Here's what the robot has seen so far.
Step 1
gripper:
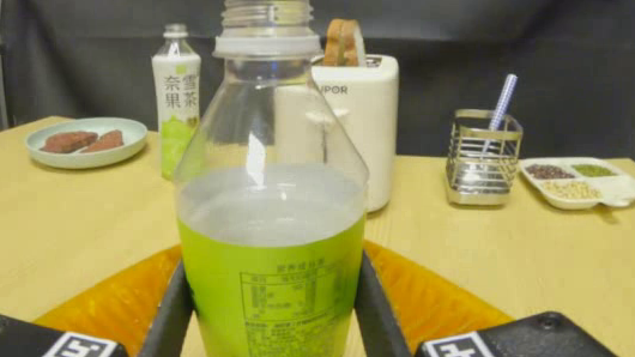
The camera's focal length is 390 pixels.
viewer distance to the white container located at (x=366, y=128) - 361 mm
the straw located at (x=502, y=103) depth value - 453 mm
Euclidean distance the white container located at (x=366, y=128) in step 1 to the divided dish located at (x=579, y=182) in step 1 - 330 mm
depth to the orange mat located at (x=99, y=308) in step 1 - 96 mm
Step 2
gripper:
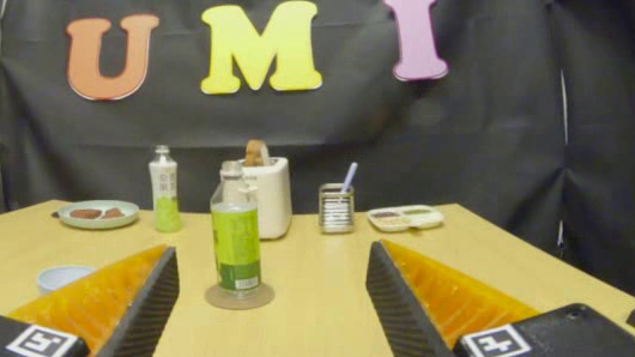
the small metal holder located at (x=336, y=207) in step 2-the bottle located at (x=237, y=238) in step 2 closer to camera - the bottle
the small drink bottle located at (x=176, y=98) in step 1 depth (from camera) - 414 mm
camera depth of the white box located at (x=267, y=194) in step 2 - 764 mm
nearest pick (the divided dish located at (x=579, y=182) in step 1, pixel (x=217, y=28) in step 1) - the divided dish located at (x=579, y=182) in step 1
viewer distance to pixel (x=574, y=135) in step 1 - 587 mm
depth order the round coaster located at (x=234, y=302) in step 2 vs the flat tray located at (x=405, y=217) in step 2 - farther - the flat tray
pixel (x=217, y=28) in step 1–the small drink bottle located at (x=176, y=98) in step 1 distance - 299 mm
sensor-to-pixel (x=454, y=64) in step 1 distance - 582 mm
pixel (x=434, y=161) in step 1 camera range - 611 mm
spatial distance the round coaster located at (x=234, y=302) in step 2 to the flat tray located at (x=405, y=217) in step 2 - 480 mm
